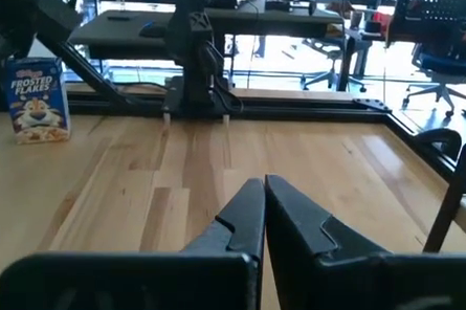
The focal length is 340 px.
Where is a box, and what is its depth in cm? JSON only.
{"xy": [35, 90], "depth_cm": 48.7}
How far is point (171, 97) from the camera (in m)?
0.667
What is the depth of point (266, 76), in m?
3.673
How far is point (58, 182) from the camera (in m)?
0.434
